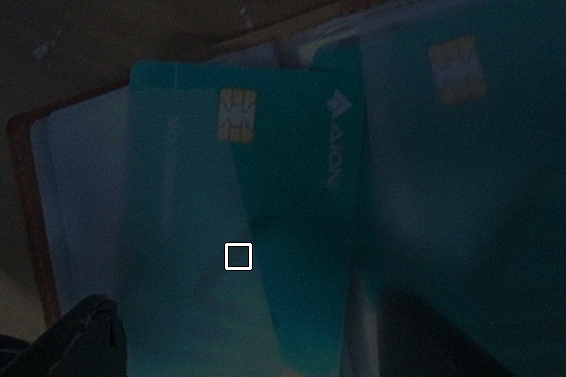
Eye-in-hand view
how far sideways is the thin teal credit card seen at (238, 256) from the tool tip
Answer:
Left by 3 mm
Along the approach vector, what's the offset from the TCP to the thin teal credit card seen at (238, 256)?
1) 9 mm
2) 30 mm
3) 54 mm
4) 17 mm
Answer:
2
